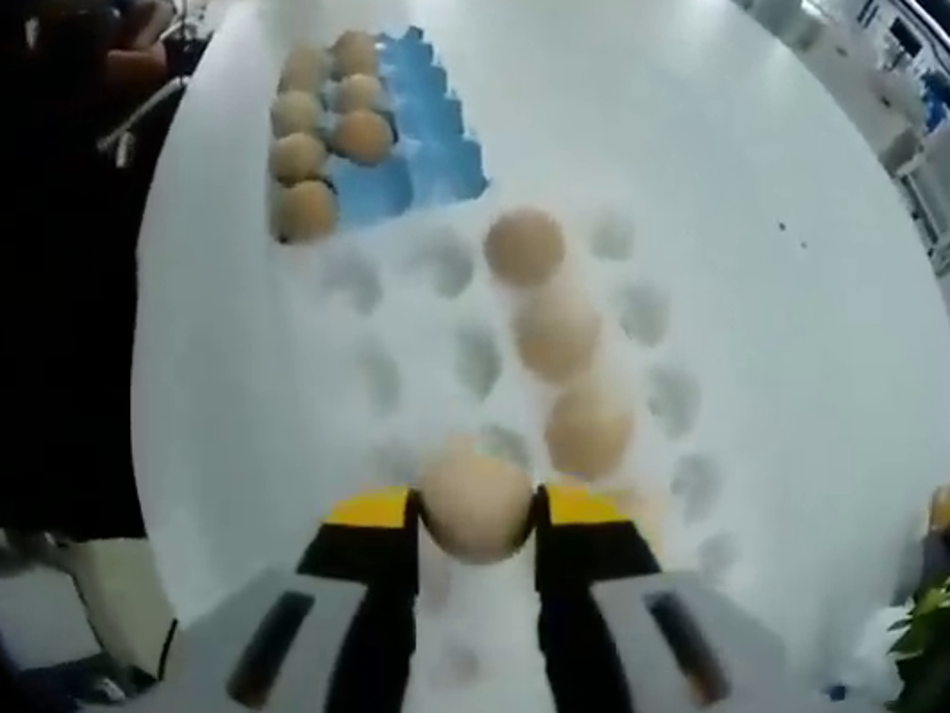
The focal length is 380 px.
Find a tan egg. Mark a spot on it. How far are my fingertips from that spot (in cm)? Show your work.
Where the fingertips would meet: at (509, 464), depth: about 12.8 cm
Tan egg: at (527, 236), depth: about 18.9 cm
Forward = object depth - fingertip depth = 18.9 - 12.8 = 6.1 cm
Right of the fingertips: about 1.4 cm
Down from the fingertips: about -9.4 cm
Total distance = sqrt(forward^2 + right^2 + down^2) = sqrt(6.1^2 + 1.4^2 + (-9.4)^2) = 11.3 cm
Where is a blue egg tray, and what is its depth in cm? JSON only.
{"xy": [431, 170], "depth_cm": 22.1}
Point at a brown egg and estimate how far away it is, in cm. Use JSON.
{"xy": [475, 495], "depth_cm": 9.6}
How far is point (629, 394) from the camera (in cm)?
17.6
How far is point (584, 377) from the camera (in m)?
0.173
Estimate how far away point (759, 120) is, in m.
0.325
